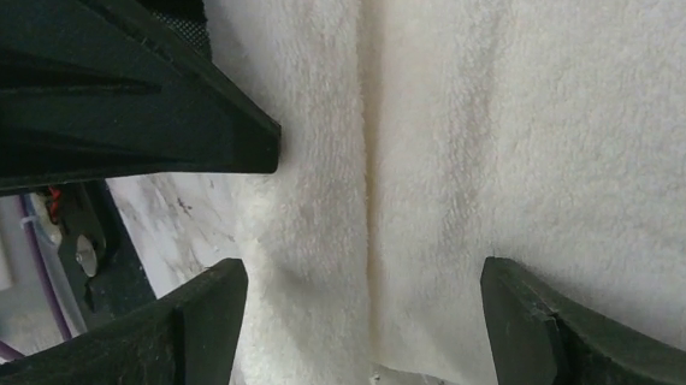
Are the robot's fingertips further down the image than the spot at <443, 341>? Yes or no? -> no
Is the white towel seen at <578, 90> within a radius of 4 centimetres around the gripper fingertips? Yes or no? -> no
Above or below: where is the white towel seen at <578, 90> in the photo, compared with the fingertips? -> above
